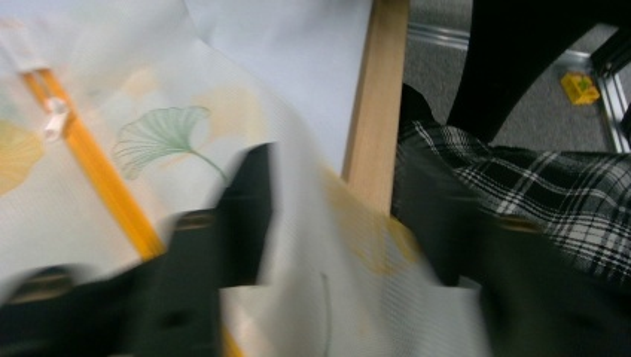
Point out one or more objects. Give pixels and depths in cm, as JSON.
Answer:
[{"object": "fabric", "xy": [151, 142], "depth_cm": 19.5}]

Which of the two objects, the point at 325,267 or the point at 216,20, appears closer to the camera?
the point at 325,267

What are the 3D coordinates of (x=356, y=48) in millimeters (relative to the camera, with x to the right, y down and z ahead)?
(31, -100, 246)

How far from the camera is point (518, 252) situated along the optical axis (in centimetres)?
6.9

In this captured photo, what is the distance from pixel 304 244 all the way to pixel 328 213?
0.023 metres

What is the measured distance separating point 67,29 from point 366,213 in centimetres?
24.1

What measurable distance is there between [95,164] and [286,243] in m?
0.121

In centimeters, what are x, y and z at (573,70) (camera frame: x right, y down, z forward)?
(82.1, -34.5, 102.0)

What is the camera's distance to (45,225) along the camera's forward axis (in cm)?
16.8

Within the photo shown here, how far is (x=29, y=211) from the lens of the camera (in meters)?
0.170

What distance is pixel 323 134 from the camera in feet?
0.679

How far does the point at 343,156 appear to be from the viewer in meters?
0.201

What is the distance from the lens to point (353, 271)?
0.549 feet

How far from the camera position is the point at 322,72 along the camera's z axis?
0.757ft

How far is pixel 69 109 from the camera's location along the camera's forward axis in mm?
202

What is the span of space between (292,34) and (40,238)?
20.3cm

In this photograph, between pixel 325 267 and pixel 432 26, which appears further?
pixel 432 26

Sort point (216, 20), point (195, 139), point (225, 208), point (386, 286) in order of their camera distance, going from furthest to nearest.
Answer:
point (216, 20), point (195, 139), point (386, 286), point (225, 208)
